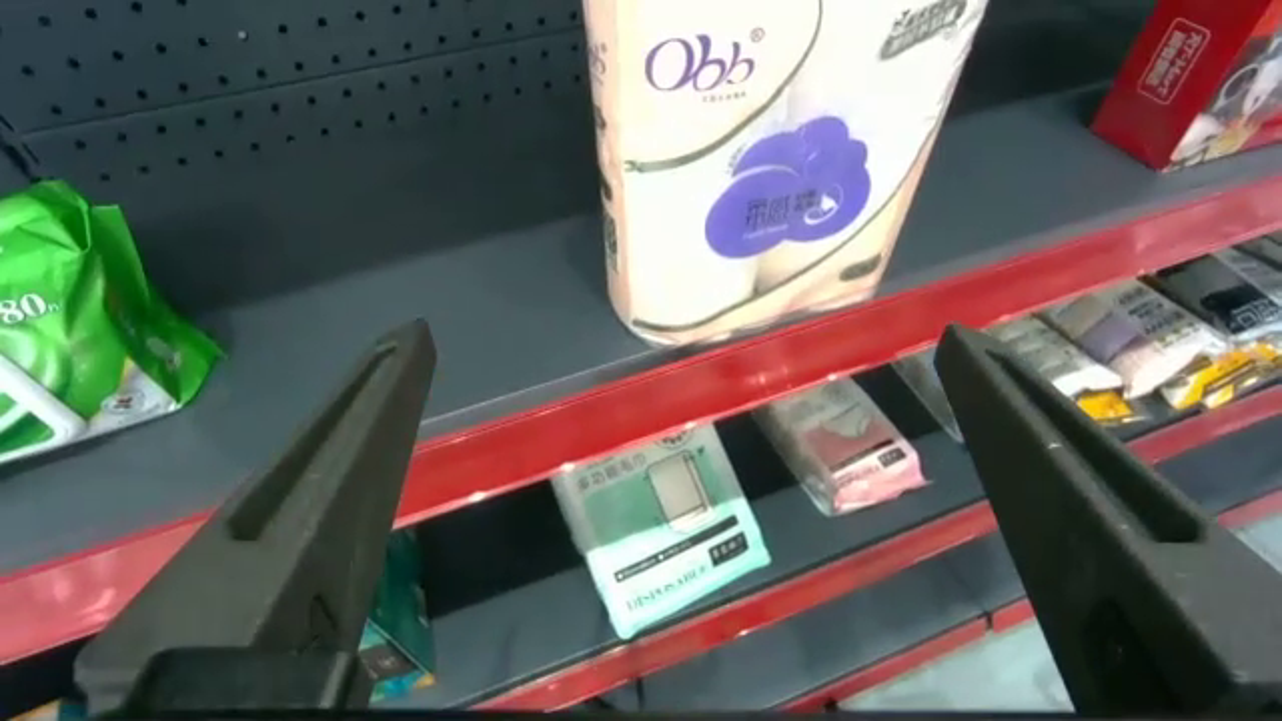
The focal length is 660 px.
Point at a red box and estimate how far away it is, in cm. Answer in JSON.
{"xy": [1190, 111], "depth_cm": 41.1}
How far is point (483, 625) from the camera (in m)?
0.644
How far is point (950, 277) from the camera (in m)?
0.381
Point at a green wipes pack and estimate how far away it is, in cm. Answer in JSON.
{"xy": [105, 361], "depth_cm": 28.9}
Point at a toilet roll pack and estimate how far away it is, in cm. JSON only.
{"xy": [772, 99], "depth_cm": 24.9}
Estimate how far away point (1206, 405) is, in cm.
81.6
